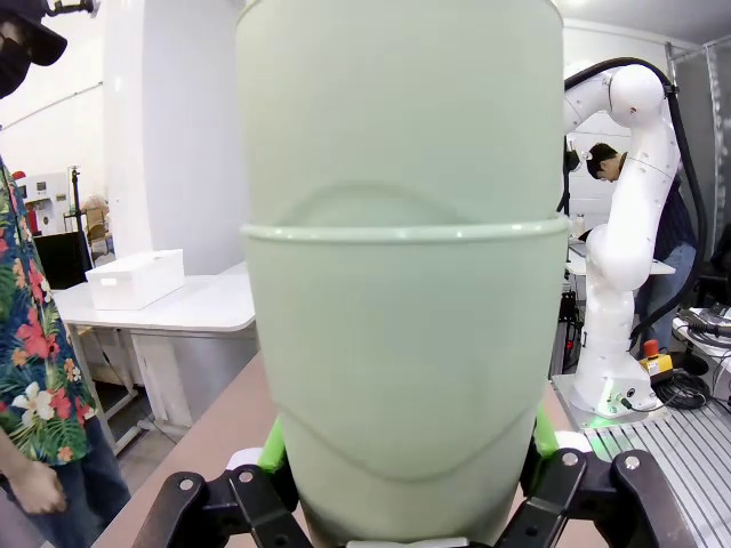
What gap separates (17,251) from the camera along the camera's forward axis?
1.579 feet

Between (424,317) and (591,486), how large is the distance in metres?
0.065

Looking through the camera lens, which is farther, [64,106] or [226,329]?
[64,106]

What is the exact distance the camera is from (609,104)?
646 millimetres

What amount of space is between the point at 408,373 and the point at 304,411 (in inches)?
0.96

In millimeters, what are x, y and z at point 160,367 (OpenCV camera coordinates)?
(-1123, 450, 2021)

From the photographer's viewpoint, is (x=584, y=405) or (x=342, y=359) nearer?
(x=342, y=359)

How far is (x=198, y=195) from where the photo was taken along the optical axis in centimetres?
227.1

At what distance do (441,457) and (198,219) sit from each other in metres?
2.455

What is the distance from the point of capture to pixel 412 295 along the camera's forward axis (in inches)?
2.53

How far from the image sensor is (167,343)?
194.6 centimetres

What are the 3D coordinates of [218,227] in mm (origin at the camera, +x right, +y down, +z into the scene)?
(-946, -354, 2495)

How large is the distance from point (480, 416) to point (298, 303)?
40 millimetres

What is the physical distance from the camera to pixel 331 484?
3.30 inches

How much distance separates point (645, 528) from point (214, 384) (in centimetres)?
250.9

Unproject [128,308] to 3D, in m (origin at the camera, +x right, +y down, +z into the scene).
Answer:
(-0.863, 0.090, 1.321)

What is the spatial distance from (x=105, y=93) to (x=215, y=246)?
115.9 centimetres

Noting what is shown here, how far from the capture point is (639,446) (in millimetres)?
661

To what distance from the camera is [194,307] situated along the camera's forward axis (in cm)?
129.4

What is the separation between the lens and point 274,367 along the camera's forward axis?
0.082m

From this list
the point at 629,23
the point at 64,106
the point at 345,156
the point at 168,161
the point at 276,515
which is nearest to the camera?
the point at 345,156

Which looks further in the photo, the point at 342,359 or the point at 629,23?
the point at 629,23

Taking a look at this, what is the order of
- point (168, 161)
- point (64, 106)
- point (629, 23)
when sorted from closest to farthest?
point (168, 161)
point (64, 106)
point (629, 23)
